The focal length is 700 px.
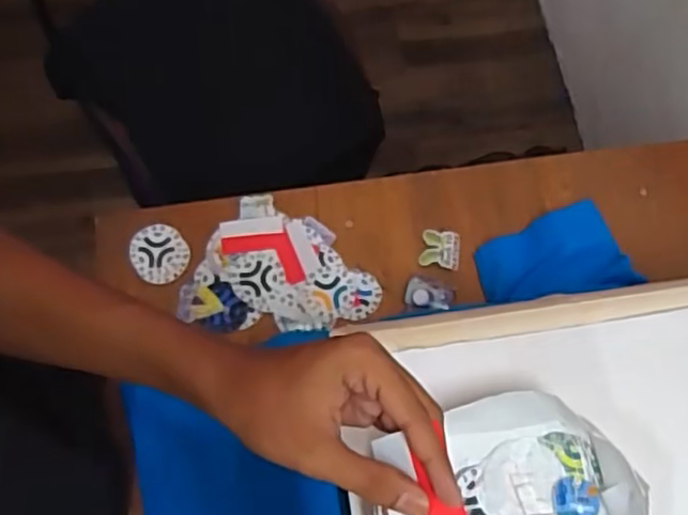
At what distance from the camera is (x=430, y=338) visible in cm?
57.7

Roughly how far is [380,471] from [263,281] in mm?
410

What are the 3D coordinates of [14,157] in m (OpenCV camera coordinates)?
(-0.793, -0.241, 1.685)

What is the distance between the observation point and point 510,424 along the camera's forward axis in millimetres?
549

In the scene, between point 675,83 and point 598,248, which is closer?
point 598,248

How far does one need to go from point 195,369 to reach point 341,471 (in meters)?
0.098

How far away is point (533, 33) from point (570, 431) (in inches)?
59.25

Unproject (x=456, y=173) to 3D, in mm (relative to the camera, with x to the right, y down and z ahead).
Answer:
(127, -95, 785)

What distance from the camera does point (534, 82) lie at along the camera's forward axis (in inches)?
68.72

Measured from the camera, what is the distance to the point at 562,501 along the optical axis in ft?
1.741

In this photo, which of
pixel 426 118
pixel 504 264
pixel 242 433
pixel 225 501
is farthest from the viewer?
pixel 426 118

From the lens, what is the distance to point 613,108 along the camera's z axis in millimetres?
1869

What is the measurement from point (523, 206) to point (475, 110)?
99.1 cm

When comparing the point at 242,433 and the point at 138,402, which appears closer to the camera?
the point at 242,433

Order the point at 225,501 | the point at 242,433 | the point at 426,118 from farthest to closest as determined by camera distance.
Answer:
the point at 426,118 → the point at 225,501 → the point at 242,433

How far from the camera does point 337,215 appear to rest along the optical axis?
78.2 centimetres

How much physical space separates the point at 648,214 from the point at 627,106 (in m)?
1.181

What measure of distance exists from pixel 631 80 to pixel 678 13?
0.631 ft

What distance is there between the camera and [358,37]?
5.861ft

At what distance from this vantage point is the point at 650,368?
0.567 metres

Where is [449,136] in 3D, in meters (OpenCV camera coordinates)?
(0.258, -0.296, 1.697)

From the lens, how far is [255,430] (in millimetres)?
369

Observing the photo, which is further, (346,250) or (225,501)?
(346,250)
